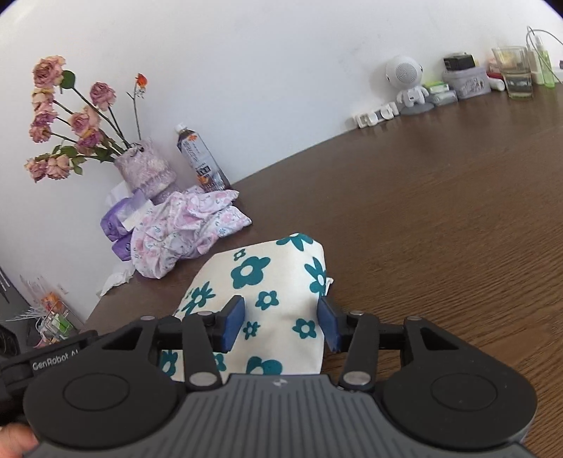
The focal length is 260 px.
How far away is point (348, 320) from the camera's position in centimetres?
9.4

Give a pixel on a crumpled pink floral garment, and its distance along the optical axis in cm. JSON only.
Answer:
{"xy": [187, 229], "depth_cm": 40.3}

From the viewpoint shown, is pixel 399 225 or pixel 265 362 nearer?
pixel 265 362

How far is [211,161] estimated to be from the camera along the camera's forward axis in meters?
0.63

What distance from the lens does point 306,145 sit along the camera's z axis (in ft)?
2.05

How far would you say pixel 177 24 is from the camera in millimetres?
462

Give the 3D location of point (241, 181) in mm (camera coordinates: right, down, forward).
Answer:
(-103, -146, 661)

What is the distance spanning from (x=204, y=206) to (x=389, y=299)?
367 mm

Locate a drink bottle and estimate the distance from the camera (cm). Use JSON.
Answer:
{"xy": [202, 159], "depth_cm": 61.6}

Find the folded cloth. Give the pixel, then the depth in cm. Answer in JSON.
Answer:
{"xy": [267, 292], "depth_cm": 14.7}

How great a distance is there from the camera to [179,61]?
0.52 metres

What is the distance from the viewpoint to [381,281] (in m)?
0.20

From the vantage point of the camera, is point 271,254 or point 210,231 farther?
point 210,231

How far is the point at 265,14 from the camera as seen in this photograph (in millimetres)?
445

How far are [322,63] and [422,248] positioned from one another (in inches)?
20.15

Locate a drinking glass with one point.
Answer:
(514, 72)

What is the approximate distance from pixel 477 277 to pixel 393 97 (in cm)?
53.8

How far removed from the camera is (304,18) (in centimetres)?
44.4

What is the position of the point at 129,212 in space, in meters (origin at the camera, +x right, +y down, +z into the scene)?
(-0.341, -0.057, 0.519)

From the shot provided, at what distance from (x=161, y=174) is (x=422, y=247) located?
0.63 metres

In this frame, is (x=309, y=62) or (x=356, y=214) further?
(x=309, y=62)
